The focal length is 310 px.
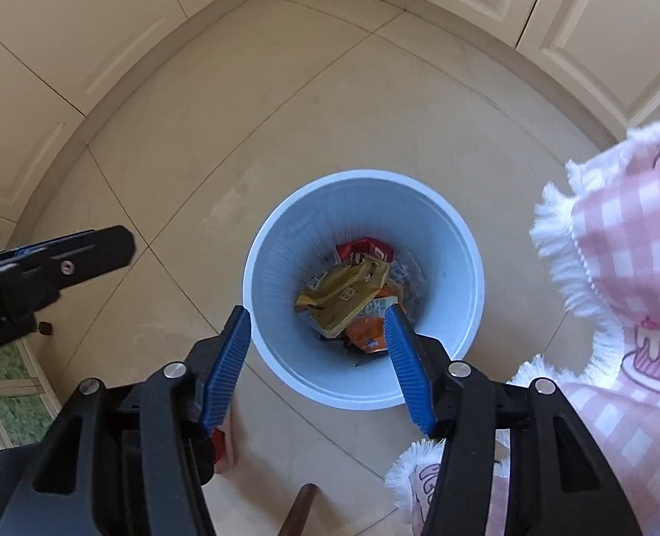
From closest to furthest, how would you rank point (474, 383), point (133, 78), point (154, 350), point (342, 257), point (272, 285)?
1. point (474, 383)
2. point (272, 285)
3. point (342, 257)
4. point (154, 350)
5. point (133, 78)

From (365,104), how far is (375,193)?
382mm

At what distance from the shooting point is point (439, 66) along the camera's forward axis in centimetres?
59.4

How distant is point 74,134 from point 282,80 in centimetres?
63.8

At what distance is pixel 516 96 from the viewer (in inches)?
22.30

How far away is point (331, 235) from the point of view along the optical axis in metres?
0.424

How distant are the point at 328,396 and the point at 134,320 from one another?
0.512 m

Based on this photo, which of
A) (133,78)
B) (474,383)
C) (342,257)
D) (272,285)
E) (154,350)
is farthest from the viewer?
(133,78)

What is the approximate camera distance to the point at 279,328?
0.364m

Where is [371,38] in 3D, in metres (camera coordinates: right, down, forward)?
(0.114, -0.584, 0.622)

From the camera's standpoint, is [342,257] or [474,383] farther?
[342,257]

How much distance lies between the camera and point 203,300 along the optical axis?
0.570 metres

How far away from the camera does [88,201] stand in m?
0.629

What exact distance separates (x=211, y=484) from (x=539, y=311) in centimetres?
77.7

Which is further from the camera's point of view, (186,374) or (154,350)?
(154,350)

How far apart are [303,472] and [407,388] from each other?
56.6 cm

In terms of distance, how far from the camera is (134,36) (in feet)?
1.711

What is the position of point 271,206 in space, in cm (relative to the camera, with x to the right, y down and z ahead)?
(-11.4, -12.0, 58.1)

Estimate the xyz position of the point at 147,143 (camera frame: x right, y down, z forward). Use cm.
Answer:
(-46.6, -30.8, 63.3)

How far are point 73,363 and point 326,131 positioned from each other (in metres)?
0.873

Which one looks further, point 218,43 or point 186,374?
point 218,43

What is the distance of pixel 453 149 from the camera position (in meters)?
0.563

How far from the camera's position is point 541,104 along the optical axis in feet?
1.831
